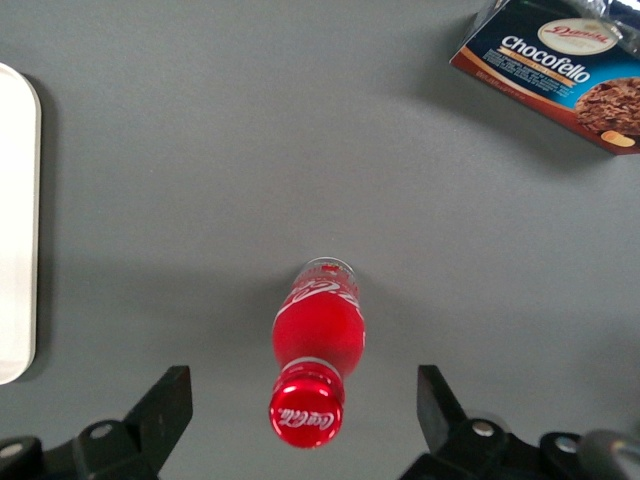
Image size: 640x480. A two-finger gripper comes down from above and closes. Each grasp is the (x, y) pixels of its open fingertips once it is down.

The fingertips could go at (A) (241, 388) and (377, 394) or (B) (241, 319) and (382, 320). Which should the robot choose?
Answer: A

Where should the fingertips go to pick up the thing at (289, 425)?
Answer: [[252, 370], [366, 382]]

